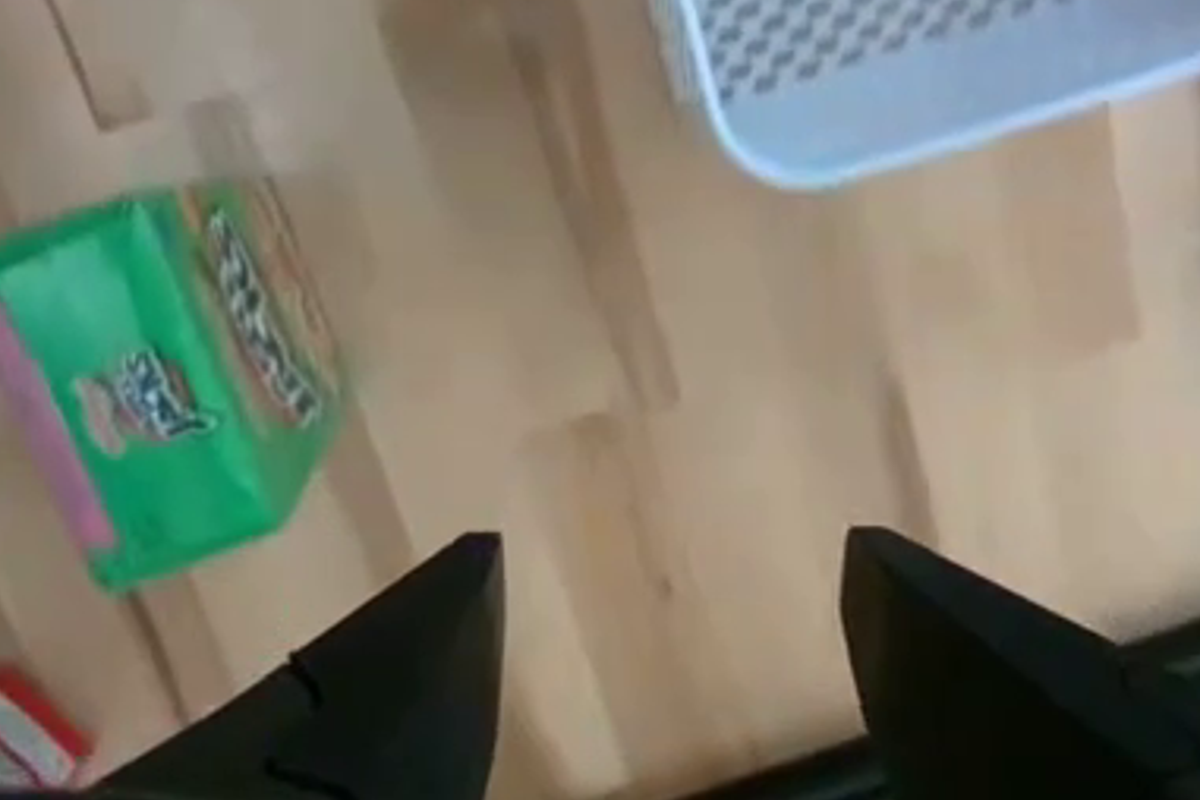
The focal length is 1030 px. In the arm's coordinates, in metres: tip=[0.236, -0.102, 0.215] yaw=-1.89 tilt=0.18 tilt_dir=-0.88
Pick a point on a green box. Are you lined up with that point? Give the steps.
Green box: pixel (152, 388)
Going straight down, the gripper lands at: (566, 327)
Error right in the image ≈ -0.088 m
Error up in the image ≈ 0.005 m (as if seen from straight overhead; perspective puts the point's pixel below the landing spot)
Image right, in the arm's axes = (cos(yaw), sin(yaw)) = (cos(-1.89), sin(-1.89)) = (-0.314, -0.949)
Image up, in the arm's axes = (-sin(yaw), cos(yaw)) = (0.949, -0.314)
Move = error right · image right + error up · image up = -0.088 · (-0.314, -0.949) + 0.005 · (0.949, -0.314) = (0.032, 0.082) m
Target = tip + move = (0.236, -0.102) + (0.032, 0.082) = (0.268, -0.020) m
Length of the move = √(0.032² + 0.082²) = 0.088 m
Lined up (within 0.02 m)? 0.088 ≥ 0.02, so no
